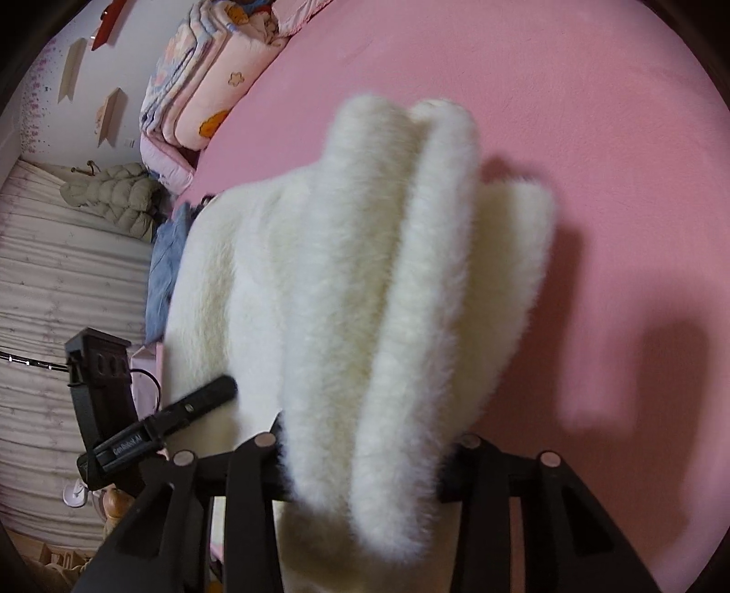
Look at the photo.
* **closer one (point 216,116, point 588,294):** point 588,294
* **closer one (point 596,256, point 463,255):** point 463,255
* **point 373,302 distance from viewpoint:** 8.5 cm
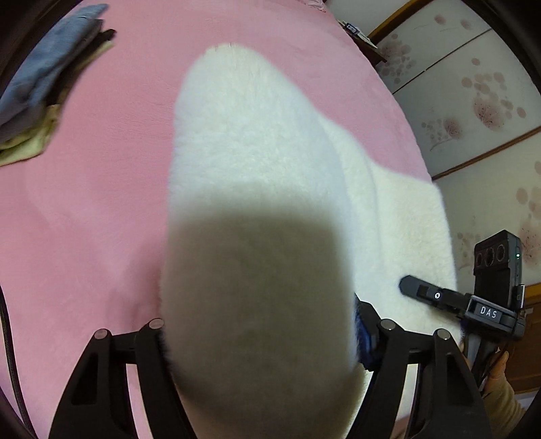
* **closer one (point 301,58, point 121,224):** point 121,224
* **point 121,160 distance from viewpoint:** 12.7 cm
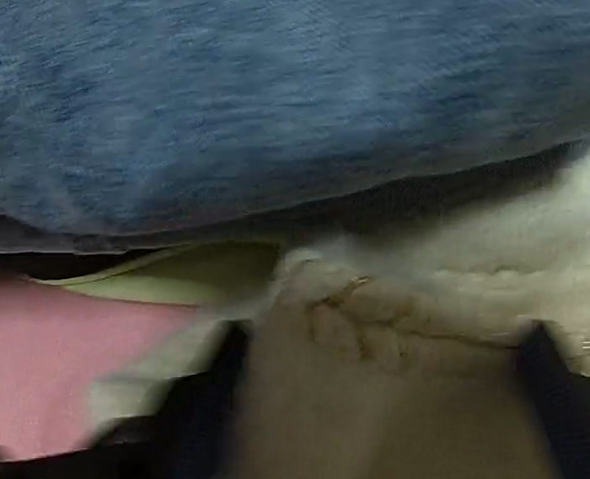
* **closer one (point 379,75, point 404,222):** point 379,75
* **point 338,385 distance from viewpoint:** 12.5 cm
